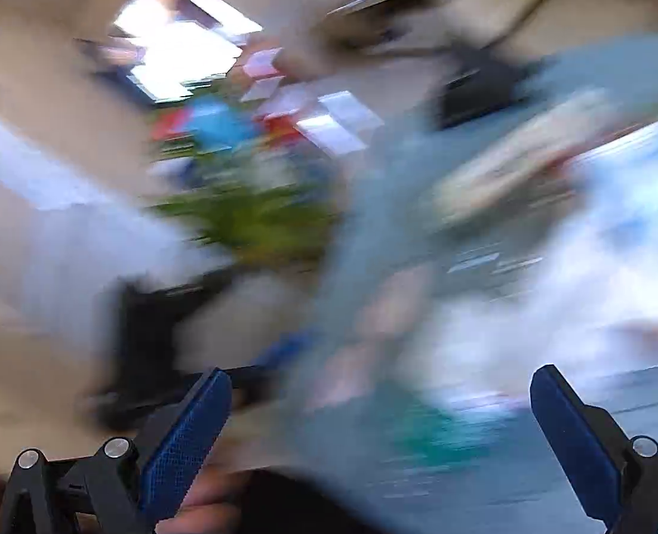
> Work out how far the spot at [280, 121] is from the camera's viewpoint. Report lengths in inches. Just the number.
79.2
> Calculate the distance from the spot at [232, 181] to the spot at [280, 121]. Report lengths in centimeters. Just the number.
147.4
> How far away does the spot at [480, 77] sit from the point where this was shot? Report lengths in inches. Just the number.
11.1
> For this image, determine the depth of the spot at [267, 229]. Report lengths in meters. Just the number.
0.652
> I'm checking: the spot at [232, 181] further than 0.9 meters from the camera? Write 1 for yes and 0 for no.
0
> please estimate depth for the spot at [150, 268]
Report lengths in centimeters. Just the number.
64.7
